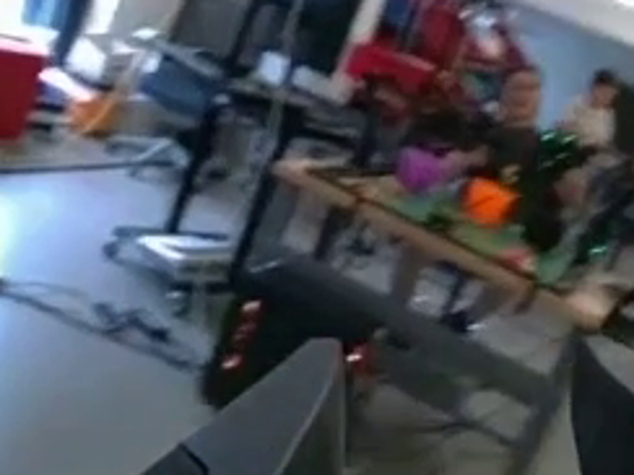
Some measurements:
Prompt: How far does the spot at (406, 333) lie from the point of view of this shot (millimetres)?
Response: 2970

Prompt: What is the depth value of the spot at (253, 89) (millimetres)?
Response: 3432

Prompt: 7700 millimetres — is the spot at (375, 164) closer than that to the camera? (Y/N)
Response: Y

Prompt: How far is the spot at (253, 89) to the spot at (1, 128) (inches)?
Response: 80.6

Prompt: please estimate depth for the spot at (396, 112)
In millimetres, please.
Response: 3472

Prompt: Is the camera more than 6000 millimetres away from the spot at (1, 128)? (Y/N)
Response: N

